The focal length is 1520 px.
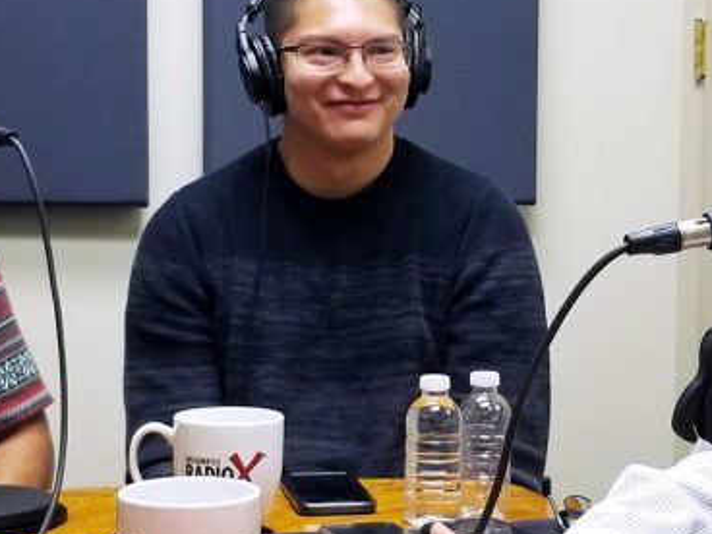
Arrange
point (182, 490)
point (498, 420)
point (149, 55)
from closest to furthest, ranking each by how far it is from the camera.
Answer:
point (182, 490), point (498, 420), point (149, 55)

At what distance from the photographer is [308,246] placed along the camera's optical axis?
2264mm

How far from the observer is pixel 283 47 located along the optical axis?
2240mm

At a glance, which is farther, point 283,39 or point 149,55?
point 149,55

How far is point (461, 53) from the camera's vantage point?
119 inches

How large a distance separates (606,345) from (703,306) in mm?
220

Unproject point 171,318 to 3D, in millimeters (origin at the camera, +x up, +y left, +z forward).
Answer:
(-74, 264, 2190)

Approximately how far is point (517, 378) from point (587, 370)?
105 cm

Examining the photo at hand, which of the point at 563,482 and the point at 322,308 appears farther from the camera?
the point at 563,482

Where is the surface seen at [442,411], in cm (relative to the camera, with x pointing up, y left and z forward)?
(-19, -11, 201)

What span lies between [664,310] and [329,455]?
1.38 metres

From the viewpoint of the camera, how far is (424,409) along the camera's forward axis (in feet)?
6.64

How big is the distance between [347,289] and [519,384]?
0.97 ft

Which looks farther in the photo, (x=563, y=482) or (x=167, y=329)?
(x=563, y=482)

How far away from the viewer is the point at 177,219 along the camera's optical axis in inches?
88.9

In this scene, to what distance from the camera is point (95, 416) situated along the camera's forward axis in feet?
9.52

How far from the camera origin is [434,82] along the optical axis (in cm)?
300

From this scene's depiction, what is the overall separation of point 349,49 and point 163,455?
0.67 meters

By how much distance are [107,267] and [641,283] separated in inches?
44.1

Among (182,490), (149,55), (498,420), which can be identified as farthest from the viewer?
(149,55)

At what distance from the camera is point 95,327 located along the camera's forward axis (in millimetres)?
2885

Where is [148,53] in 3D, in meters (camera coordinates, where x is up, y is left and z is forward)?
(0.40, 0.39, 2.86)

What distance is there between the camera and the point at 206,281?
2.22 meters
